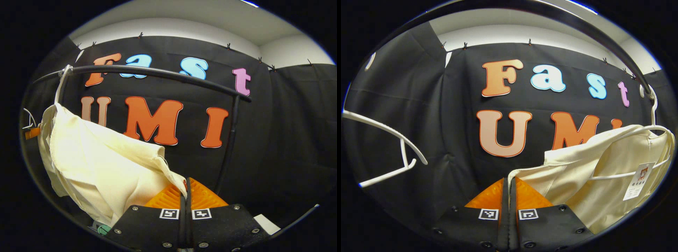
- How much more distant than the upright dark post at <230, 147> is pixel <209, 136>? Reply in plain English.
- With the upright dark post at <230, 147> set to zero depth, pixel <209, 136> sits at 41.4 centimetres.
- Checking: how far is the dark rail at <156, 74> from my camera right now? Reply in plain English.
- The dark rail at <156, 74> is at a depth of 18.1 centimetres.
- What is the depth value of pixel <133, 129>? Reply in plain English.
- From where the picture was taken, pixel <133, 129> is about 66.2 centimetres away.
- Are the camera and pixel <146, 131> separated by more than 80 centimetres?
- No.
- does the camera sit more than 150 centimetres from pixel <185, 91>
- No.
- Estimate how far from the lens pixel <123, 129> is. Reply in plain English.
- As far as I can tell, pixel <123, 129> is 66.4 centimetres from the camera.
